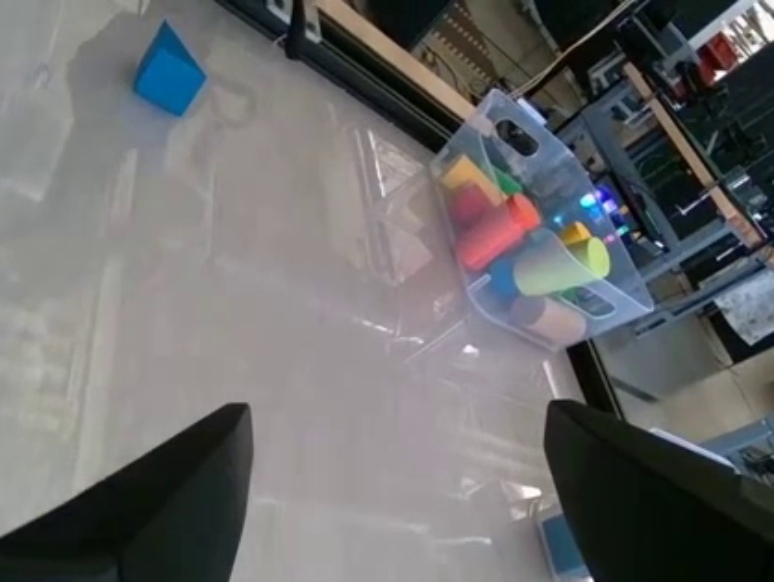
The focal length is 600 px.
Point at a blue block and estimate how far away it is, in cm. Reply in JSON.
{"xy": [169, 76], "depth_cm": 31.5}
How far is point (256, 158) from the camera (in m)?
0.367
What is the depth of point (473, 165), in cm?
49.3
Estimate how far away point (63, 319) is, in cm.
22.5
